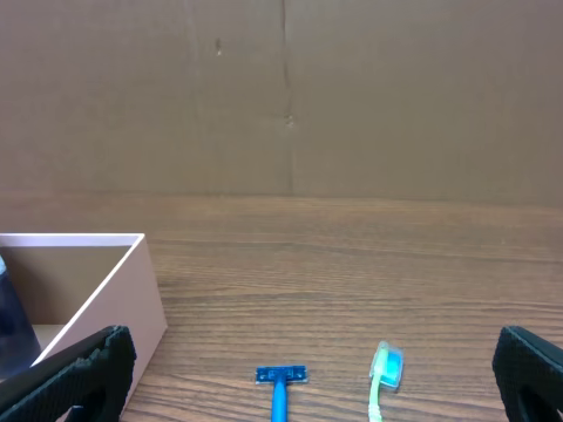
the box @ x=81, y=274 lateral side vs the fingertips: left
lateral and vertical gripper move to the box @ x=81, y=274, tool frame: left by 20 cm; down by 12 cm
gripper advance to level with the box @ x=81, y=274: 21 cm
